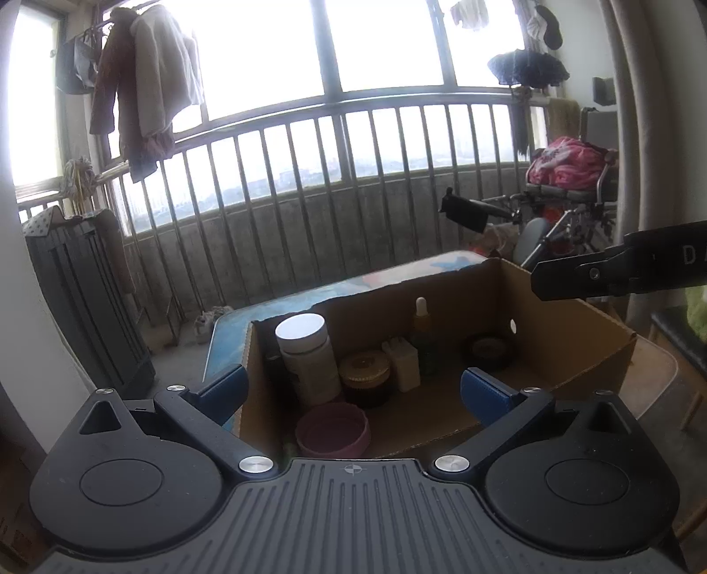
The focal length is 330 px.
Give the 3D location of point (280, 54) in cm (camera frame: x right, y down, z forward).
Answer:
(-41.1, -126.2, 138.7)

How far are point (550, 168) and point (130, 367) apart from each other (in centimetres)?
189.7

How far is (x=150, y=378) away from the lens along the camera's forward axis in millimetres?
1173

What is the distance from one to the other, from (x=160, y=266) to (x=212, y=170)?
2.064 feet

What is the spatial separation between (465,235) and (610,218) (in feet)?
3.015

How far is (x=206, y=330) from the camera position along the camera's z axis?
153.3 cm

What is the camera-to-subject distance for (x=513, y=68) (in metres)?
1.214

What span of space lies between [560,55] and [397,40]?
1054 mm

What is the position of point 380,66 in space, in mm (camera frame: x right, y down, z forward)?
(126, -1269, 1533)

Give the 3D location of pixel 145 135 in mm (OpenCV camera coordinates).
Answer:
(-652, -484, 776)

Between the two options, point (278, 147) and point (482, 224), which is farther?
point (278, 147)

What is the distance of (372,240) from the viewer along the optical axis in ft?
5.959

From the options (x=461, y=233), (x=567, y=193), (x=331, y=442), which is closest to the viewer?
(x=331, y=442)

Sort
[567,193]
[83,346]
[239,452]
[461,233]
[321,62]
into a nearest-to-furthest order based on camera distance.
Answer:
[239,452] < [83,346] < [567,193] < [321,62] < [461,233]

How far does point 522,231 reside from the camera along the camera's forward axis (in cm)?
135.7

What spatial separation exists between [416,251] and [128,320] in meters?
1.520

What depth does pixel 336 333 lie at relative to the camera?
0.388 m

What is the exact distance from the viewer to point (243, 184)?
1.576 meters

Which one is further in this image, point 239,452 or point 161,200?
point 161,200

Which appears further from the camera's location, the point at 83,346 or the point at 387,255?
the point at 387,255

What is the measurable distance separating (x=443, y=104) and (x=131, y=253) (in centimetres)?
194.8

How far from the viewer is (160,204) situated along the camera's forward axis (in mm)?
1528

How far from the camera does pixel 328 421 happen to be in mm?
324
